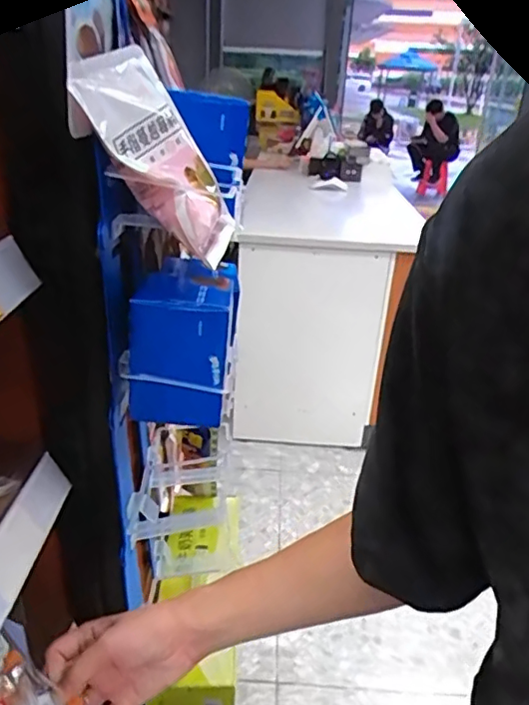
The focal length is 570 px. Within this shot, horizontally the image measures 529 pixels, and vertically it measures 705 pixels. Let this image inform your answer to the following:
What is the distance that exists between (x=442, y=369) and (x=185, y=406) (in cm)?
26.9

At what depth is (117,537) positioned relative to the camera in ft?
2.071

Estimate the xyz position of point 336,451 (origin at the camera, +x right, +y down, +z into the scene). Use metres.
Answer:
(0.271, 0.372, 2.116)

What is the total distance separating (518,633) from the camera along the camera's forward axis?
273mm

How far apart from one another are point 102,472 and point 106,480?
0.013m

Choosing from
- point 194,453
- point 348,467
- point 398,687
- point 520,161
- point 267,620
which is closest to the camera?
point 520,161

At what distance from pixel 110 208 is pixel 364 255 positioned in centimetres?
154.0

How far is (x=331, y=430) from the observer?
215.8 cm

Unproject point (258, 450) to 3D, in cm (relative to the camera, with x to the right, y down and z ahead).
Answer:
(-2.5, 38.2, 220.0)

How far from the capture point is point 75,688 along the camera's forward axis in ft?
1.468

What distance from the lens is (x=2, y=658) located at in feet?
1.326

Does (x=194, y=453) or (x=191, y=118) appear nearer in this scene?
(x=191, y=118)

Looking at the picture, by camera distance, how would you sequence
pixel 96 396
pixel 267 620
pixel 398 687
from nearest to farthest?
pixel 267 620 < pixel 96 396 < pixel 398 687

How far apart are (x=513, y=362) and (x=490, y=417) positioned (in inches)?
1.29

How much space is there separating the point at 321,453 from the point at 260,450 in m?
0.248

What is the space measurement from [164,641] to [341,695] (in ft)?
3.642

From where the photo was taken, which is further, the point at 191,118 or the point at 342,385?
the point at 342,385

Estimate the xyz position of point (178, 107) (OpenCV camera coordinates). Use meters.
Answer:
(-0.073, -0.207, 0.479)

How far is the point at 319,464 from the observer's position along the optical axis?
2069 mm

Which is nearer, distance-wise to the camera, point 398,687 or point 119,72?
point 119,72

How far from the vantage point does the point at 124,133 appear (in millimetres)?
400

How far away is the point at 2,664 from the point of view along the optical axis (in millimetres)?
403

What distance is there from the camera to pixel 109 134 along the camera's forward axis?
1.267 feet
